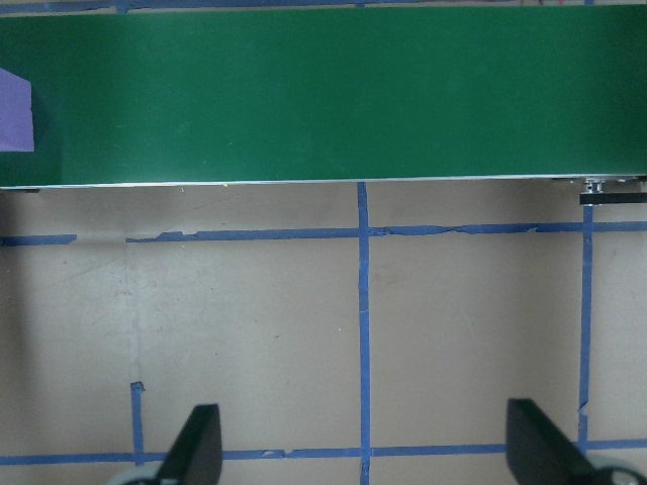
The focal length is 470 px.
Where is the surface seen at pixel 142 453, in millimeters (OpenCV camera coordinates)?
(-204, 233, 512)

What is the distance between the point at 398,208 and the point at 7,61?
1.276ft

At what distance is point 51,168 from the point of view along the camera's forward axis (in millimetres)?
415

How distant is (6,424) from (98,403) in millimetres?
105

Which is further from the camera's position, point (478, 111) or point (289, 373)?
point (289, 373)

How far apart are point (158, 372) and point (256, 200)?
0.215 m

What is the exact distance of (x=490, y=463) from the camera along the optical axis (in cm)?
51.6

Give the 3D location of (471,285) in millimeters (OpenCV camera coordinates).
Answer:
(155, 47, 503)

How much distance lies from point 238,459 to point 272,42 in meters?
0.430

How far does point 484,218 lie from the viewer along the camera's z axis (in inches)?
19.58

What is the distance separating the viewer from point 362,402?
0.511 metres

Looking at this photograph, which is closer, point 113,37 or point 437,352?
point 113,37

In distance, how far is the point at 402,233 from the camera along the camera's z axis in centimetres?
49.8

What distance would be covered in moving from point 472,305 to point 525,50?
25.6cm

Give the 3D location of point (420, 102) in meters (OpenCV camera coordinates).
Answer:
(0.082, -0.124, 0.416)

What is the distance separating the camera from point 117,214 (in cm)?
49.4

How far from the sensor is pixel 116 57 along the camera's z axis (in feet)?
1.351

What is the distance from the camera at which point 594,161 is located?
420mm

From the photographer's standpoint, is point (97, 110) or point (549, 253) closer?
point (97, 110)

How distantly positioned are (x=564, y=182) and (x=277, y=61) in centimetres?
32.1

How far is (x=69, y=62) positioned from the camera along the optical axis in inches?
16.21
